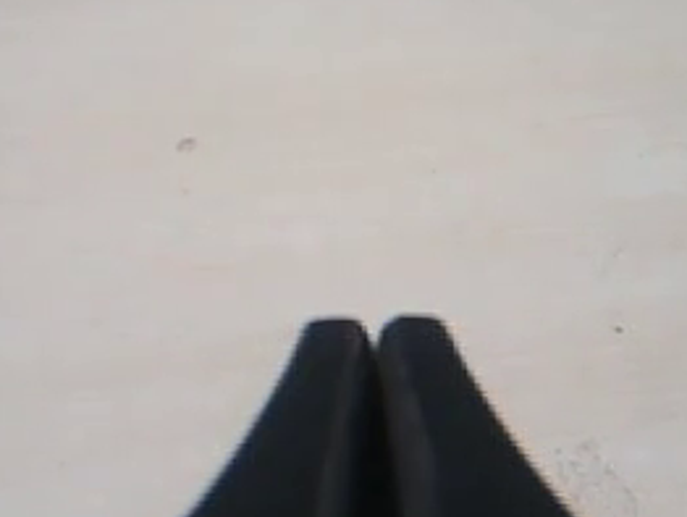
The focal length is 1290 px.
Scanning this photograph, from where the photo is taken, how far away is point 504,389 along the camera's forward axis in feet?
1.12

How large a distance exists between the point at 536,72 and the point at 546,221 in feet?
0.32

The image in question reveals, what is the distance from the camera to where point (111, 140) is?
1.477ft

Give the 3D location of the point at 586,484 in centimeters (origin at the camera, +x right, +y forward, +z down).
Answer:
(5.7, 31.4, 5.2)

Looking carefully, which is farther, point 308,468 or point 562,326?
point 562,326

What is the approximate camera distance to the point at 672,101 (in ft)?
1.49

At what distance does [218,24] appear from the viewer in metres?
0.52

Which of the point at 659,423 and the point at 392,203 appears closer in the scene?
the point at 659,423

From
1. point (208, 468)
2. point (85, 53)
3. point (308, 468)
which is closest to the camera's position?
point (308, 468)

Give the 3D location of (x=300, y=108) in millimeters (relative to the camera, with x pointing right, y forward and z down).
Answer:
(-16, 461, -53)

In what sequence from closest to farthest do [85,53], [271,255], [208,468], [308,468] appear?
[308,468] < [208,468] < [271,255] < [85,53]

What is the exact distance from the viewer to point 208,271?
1.270 feet

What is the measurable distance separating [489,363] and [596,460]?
42mm

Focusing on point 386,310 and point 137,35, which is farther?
point 137,35

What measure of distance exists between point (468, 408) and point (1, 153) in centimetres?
37.4

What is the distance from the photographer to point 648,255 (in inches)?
15.09

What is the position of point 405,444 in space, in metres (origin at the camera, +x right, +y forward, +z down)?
(0.004, 0.094, 0.013)

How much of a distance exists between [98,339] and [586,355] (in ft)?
0.44

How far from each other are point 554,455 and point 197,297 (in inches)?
4.47

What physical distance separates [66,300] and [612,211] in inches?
6.57

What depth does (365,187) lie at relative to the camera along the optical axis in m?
0.42

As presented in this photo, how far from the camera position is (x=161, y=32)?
20.34 inches

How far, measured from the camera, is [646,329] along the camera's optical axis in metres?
0.36
